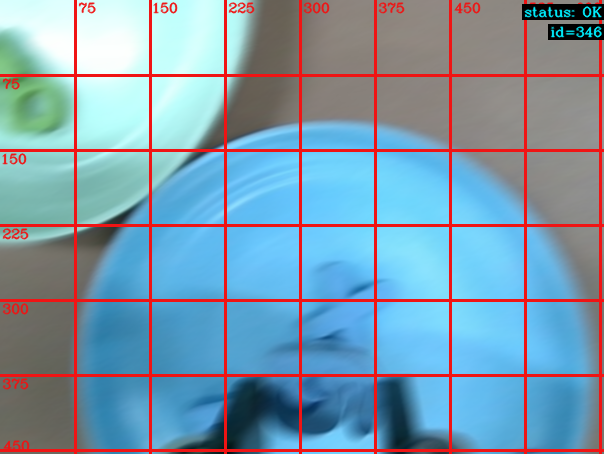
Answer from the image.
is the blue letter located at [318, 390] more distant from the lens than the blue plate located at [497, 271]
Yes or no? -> No.
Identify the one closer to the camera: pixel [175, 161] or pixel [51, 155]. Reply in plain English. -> Out of pixel [175, 161] and pixel [51, 155], closest to the camera is pixel [175, 161].
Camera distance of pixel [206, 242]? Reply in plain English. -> Relative to the camera, pixel [206, 242] sits at a depth of 9.3 inches.
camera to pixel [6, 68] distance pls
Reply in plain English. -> Relative to the camera, pixel [6, 68] sits at a depth of 9.5 inches.
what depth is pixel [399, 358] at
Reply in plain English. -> The photo places pixel [399, 358] at a depth of 9.2 inches.
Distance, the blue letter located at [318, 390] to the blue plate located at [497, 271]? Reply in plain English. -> The segment joining the blue letter located at [318, 390] and the blue plate located at [497, 271] has a length of 3.9 inches.
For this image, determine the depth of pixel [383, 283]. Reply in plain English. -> From where the picture was taken, pixel [383, 283] is about 9.0 inches away.
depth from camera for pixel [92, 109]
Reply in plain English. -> Pixel [92, 109] is at a depth of 9.7 inches.
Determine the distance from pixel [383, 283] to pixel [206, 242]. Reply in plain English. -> Pixel [206, 242] lies at a distance from pixel [383, 283] of about 3.0 inches.
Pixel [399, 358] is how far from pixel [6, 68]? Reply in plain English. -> Pixel [6, 68] and pixel [399, 358] sit about 8.1 inches from each other.
